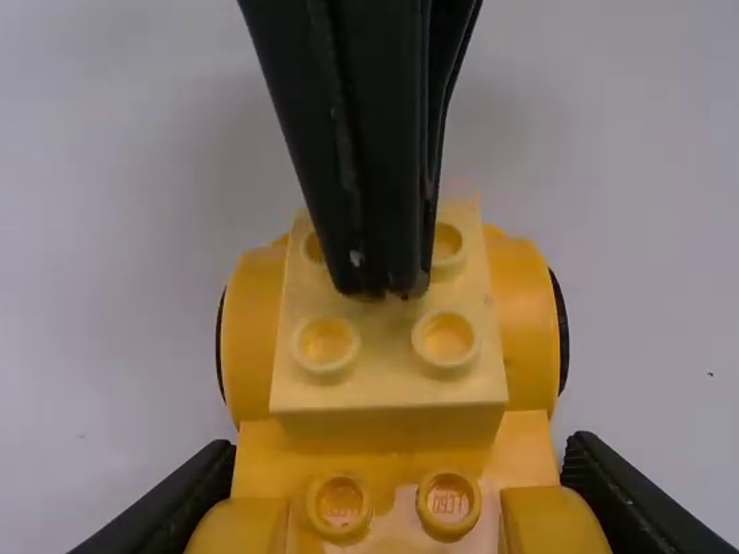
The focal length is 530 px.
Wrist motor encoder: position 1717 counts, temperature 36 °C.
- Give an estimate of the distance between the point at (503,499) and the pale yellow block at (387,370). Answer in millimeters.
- 27 mm
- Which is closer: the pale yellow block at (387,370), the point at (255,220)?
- The pale yellow block at (387,370)
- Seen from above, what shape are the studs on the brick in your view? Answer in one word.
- Round
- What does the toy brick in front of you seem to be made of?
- It seems to be made of plastic.
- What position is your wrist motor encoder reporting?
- My wrist motor encoder is reporting a position of 1717 counts.
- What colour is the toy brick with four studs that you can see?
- The brick is pale yellow.
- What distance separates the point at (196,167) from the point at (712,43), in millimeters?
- 171 mm
